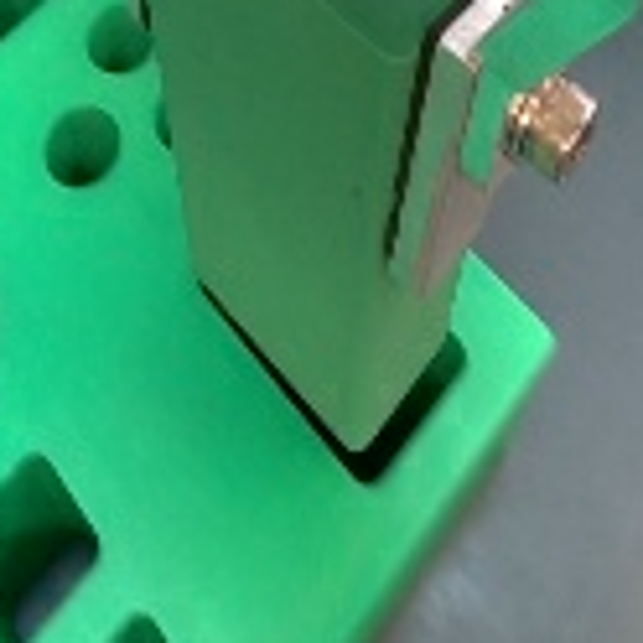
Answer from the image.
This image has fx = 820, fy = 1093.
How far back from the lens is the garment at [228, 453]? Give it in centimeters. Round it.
I can't spot any garment.
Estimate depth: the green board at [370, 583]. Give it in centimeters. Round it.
Looks like 19 cm.
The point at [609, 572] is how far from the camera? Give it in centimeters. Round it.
Its depth is about 24 cm.
